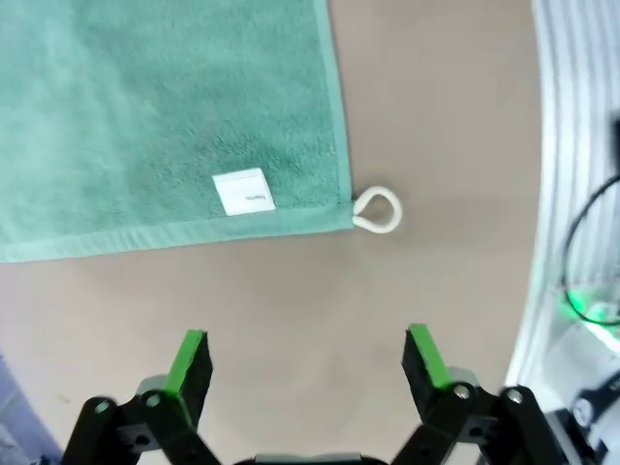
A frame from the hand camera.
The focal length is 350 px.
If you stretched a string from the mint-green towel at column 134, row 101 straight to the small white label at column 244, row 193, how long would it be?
About 0.100 m
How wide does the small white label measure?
About 0.033 m
